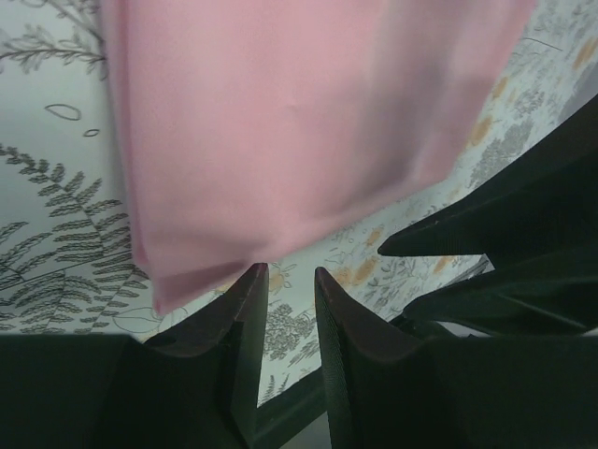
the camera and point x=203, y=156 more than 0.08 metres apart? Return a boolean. True
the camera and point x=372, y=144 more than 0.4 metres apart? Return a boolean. False
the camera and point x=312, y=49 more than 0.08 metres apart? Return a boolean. True
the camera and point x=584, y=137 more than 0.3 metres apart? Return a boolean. False
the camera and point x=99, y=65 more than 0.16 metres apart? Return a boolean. False
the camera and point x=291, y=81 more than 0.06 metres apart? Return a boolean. True
